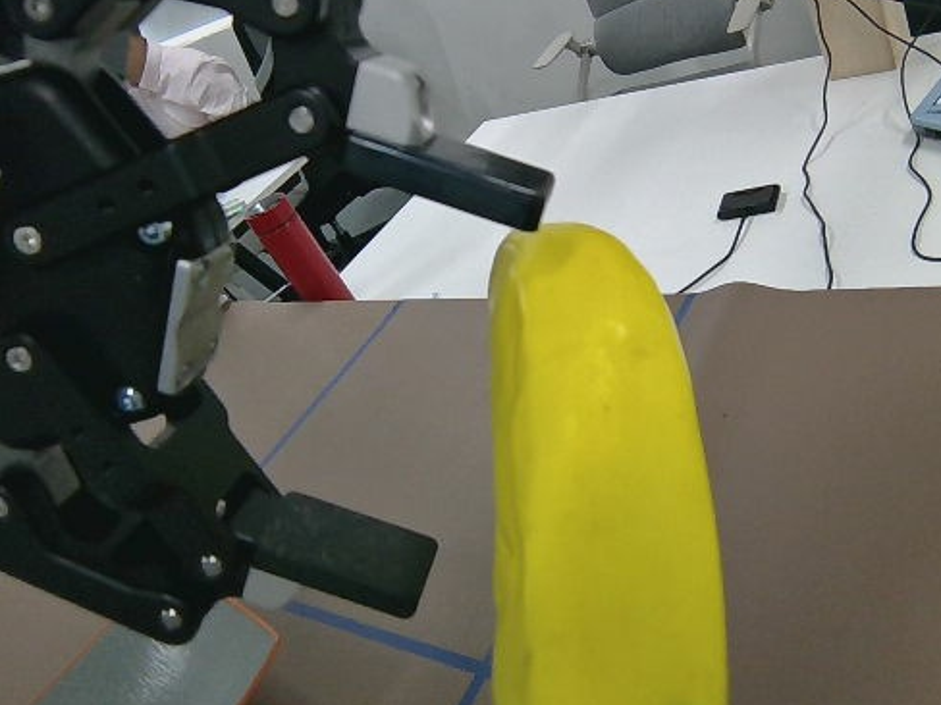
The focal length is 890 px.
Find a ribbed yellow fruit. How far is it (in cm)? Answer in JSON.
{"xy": [610, 659], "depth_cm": 12.0}
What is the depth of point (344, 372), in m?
1.023
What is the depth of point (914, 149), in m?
1.061
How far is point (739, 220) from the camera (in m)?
1.109
